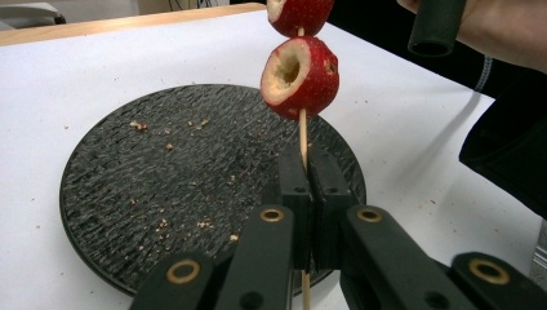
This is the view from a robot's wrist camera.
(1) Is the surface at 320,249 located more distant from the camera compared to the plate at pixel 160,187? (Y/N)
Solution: N
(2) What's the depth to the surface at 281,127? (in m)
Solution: roughly 0.263 metres
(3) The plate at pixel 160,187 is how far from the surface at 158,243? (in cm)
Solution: roughly 4.5 centimetres
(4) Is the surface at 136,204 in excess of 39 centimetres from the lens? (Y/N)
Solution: N
